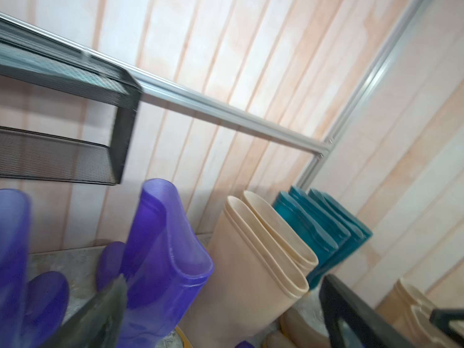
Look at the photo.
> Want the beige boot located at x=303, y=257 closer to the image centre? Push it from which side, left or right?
Right.
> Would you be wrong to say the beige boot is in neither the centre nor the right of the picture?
Yes.
